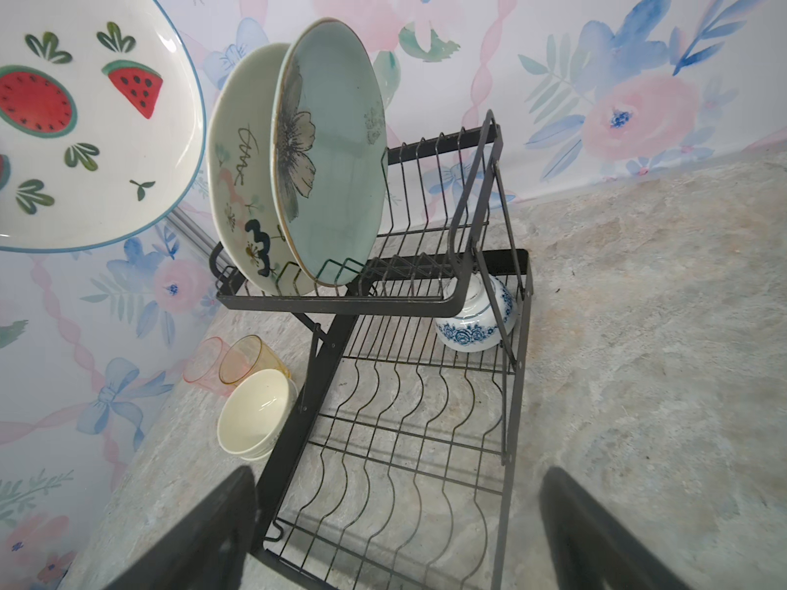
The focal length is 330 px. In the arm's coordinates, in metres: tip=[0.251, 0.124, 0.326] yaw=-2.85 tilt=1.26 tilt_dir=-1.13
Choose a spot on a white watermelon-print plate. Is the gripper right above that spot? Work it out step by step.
White watermelon-print plate: pixel (74, 79)
Spot straight below the gripper: (534, 584)
Gap right in the image ≈ -0.157 m
Gap up in the image ≈ 0.197 m
Image right, in the arm's axes = (cos(yaw), sin(yaw)) = (cos(-2.85), sin(-2.85)) = (-0.958, -0.287)
Image up, in the arm's axes = (-sin(yaw), cos(yaw)) = (0.287, -0.958)
Move = gap right × image right + gap up × image up = -0.157 × (-0.958, -0.287) + 0.197 × (0.287, -0.958) = (0.207, -0.144) m
New position = tip + move = (0.251, 0.124) + (0.207, -0.144) = (0.458, -0.020) m
Distance to move = √(0.207² + (-0.144)²) = 0.252 m
Lined up (within 0.02 m)? 0.252 ≥ 0.02, so no
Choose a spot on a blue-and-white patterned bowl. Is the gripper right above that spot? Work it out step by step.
Blue-and-white patterned bowl: pixel (468, 333)
Spot straight below the gripper: (534, 584)
Gap right in the image ≈ -0.012 m
Gap up in the image ≈ 0.232 m
Image right, in the arm's axes = (cos(yaw), sin(yaw)) = (cos(-2.85), sin(-2.85)) = (-0.958, -0.287)
Image up, in the arm's axes = (-sin(yaw), cos(yaw)) = (0.287, -0.958)
Move = gap right × image right + gap up × image up = -0.012 × (-0.958, -0.287) + 0.232 × (0.287, -0.958) = (0.078, -0.219) m
New position = tip + move = (0.251, 0.124) + (0.078, -0.219) = (0.329, -0.095) m
Distance to move = √(0.078² + (-0.219)²) = 0.232 m
Lined up (within 0.02 m)? 0.232 ≥ 0.02, so no
